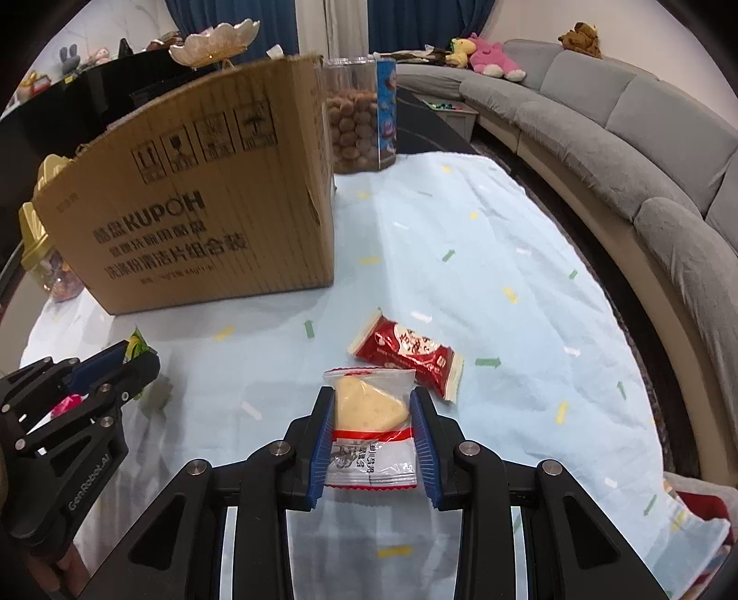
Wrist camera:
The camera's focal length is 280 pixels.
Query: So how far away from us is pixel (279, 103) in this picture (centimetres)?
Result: 9.2 cm.
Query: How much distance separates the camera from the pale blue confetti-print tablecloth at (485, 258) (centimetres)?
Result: 20.9 cm.
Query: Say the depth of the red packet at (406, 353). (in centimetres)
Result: 14.6 cm.
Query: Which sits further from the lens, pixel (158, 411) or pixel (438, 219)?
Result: Pixel (438, 219).
